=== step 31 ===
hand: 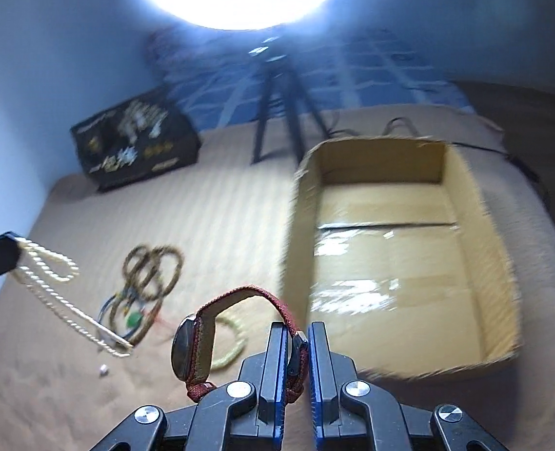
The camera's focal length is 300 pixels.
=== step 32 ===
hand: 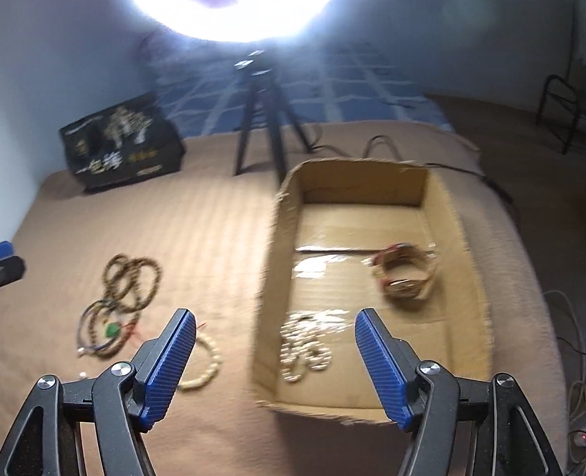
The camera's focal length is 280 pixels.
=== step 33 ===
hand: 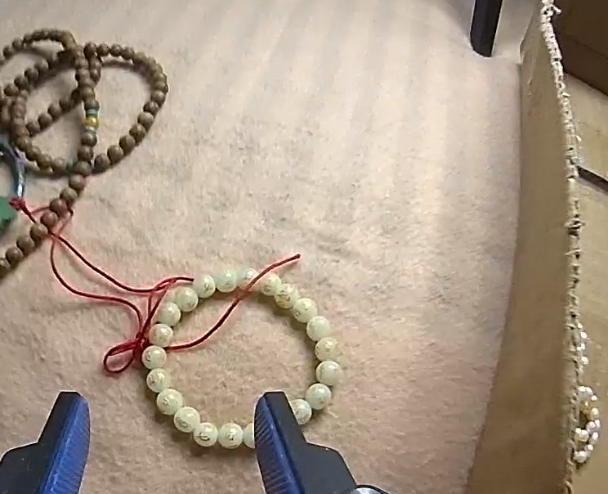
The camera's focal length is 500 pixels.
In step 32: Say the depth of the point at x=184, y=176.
approx. 44.6 centimeters
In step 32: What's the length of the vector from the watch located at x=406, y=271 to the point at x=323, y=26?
approx. 137.6 centimeters
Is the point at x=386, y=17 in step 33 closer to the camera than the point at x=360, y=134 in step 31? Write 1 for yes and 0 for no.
1
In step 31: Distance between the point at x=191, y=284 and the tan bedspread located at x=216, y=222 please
approx. 9.4 centimeters
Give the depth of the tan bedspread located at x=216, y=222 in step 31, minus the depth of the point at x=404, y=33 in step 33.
13.2 centimeters
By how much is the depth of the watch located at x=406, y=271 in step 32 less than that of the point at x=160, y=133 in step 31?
19.9 centimeters
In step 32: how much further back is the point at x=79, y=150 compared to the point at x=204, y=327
approx. 13.5 centimeters
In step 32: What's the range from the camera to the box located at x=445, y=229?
approx. 25.9 centimeters
